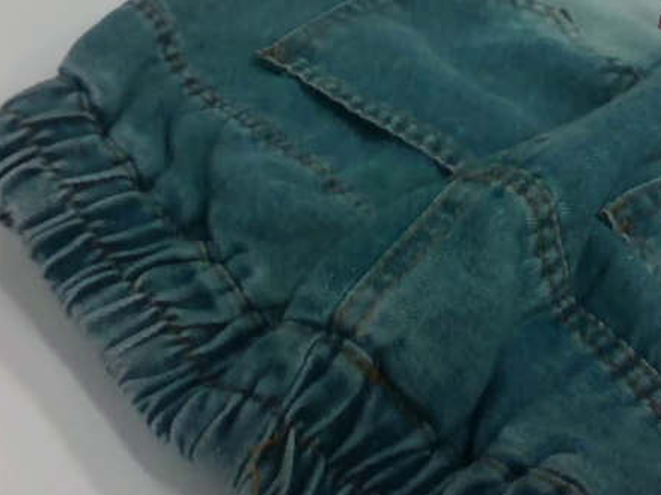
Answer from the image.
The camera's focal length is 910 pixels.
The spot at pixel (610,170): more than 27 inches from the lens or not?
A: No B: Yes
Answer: A: No
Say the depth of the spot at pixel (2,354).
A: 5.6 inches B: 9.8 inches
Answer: B: 9.8 inches
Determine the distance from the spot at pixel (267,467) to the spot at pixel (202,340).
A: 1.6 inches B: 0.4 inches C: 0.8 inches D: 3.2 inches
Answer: A: 1.6 inches
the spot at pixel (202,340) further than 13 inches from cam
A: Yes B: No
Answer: B: No
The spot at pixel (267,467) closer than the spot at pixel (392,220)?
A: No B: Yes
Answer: B: Yes
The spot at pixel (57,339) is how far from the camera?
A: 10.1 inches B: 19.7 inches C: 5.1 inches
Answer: A: 10.1 inches
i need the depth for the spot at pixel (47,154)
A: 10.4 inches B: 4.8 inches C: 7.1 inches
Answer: A: 10.4 inches
